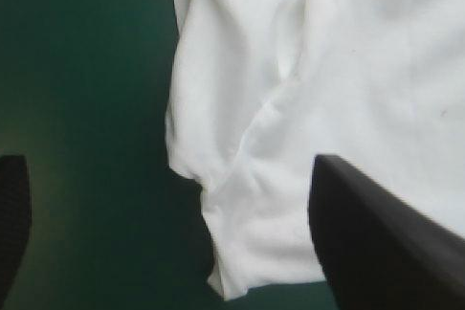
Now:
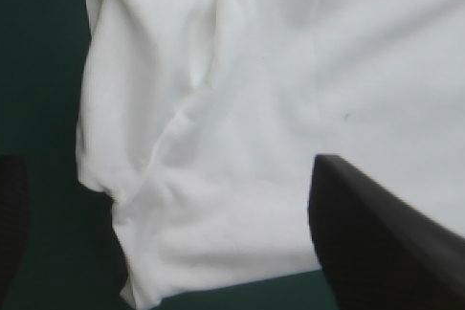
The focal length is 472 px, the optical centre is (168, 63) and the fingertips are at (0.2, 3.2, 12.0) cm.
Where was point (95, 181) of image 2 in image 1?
[185, 167]
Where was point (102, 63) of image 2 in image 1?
[192, 55]
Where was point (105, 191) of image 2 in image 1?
[195, 178]
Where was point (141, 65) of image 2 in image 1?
[230, 57]
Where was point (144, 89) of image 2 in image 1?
[233, 80]
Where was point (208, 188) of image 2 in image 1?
[295, 180]
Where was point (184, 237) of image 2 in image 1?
[271, 229]
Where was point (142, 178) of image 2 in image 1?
[230, 167]
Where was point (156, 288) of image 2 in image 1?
[243, 278]
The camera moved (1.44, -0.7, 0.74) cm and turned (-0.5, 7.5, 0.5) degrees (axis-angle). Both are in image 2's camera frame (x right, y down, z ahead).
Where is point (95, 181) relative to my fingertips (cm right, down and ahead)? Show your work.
In image 1: (185, 167)
Lens distortion: small
With the camera's turn undone = (185, 167) rotated by (0.5, -7.5, -0.5) degrees = (124, 163)
Disparity in x = 124 − 95 = 29 px
Pixels from centre = 124 − 168 = -44 px
Depth = (focal length × move right − pixels from centre × move ahead) ÷ disparity = (472 × 1.44 − (-44) × 0.74) ÷ 29 = (679.68 − (-32.56)) ÷ 29 = 712.24 ÷ 29 = 24.6 cm
Right of the camera = (x − centre x) × depth ÷ focal length = (95 − 168) × 24.6 ÷ 472 = -3.8 cm
Down from the camera = (y − centre y) × depth ÷ focal length = (181 − 63) × 24.6 ÷ 472 = 6.2 cm
Offset = (right, down, depth) − fingertips = (-3.8, 6.2, 24.6) − (0.2, 3.2, 12.0) = (-4.0, 3.0, 12.6) cm
Between the fingers? no
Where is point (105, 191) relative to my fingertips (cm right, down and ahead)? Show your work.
In image 1: (195, 178)
Lens distortion: small
With the camera's turn undone = (195, 178) rotated by (0.5, -7.5, -0.5) degrees = (134, 174)
Disparity in x = 134 − 105 = 29 px
Pixels from centre = 134 − 168 = -34 px
Depth = (focal length × move right − pixels from centre × move ahead) ÷ disparity = (472 × 1.44 − (-34) × 0.74) ÷ 29 = (679.68 − (-25.16)) ÷ 29 = 704.84 ÷ 29 = 24.3 cm
Right of the camera = (x − centre x) × depth ÷ focal length = (105 − 168) × 24.3 ÷ 472 = -3.2 cm
Down from the camera = (y − centre y) × depth ÷ focal length = (191 − 63) × 24.3 ÷ 472 = 6.6 cm
Offset = (right, down, depth) − fingertips = (-3.2, 6.6, 24.3) − (0.2, 3.2, 12.0) = (-3.4, 3.4, 12.3) cm
Between the fingers? no
